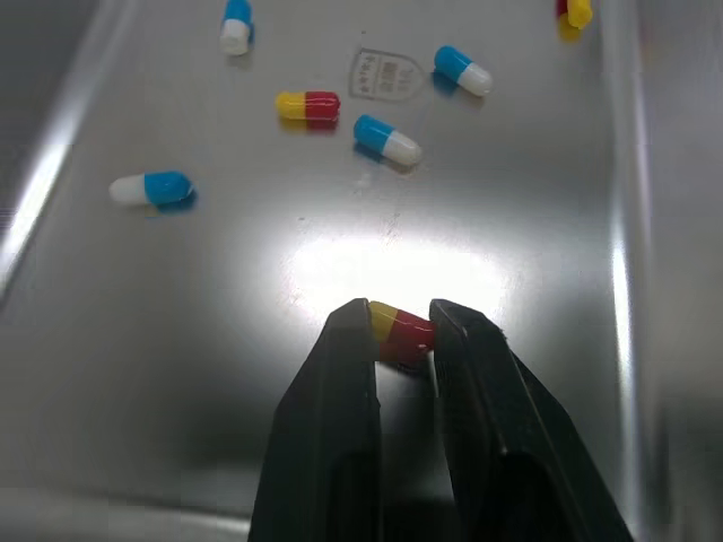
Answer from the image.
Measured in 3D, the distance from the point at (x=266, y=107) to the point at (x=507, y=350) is 10 centimetres.
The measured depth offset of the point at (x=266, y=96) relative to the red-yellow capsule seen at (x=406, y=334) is 4 centimetres.
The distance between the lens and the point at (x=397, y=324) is 10 centimetres.
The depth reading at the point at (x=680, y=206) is 12 centimetres.
